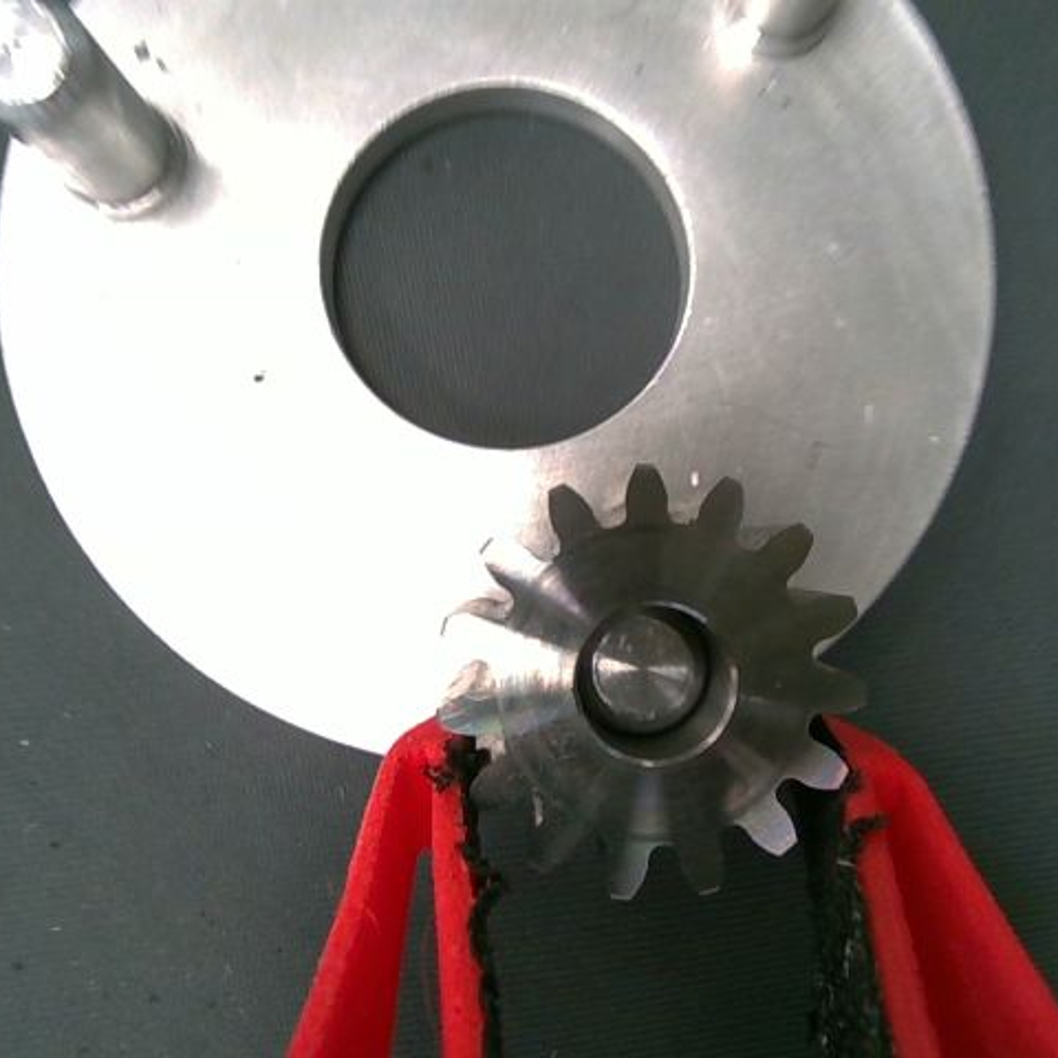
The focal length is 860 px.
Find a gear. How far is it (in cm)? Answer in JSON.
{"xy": [644, 684], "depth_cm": 8.1}
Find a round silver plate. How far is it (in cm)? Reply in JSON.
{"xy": [287, 530], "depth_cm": 11.7}
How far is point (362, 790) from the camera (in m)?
0.12
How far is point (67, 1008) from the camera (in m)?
0.12
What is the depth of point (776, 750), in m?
0.08
